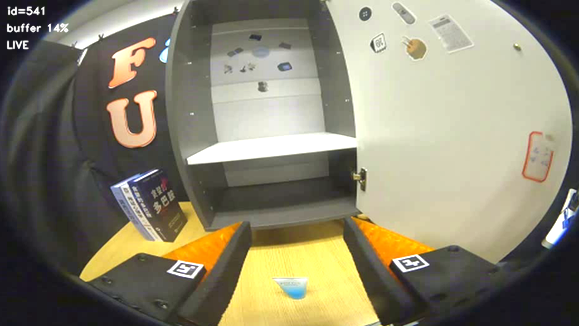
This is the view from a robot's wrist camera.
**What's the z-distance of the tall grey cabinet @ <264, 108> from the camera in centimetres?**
Roughly 65.6 centimeters.

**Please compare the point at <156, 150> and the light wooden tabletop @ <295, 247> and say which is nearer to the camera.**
The light wooden tabletop @ <295, 247>.

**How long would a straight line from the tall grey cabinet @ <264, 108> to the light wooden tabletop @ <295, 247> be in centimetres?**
Roughly 50.2 centimeters.

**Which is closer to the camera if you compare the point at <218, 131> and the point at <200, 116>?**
The point at <200, 116>.

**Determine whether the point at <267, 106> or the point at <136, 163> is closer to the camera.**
The point at <267, 106>.

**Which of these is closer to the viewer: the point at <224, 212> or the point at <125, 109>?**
The point at <224, 212>.

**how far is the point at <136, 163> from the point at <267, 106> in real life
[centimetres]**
Roughly 71.0 centimeters.

